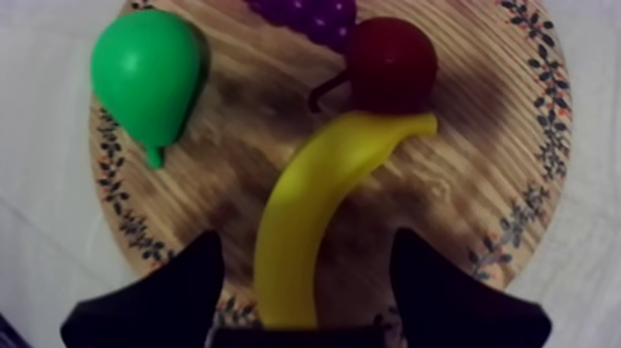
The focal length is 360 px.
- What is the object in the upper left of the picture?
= It is a green toy pear.
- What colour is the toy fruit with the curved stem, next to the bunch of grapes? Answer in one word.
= Red
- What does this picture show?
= A dark gripper reaches over several toy fruits on a round wooden board with a leafy pattern around its edge.
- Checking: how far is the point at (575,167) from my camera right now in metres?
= 0.177
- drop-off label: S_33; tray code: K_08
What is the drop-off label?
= S_33
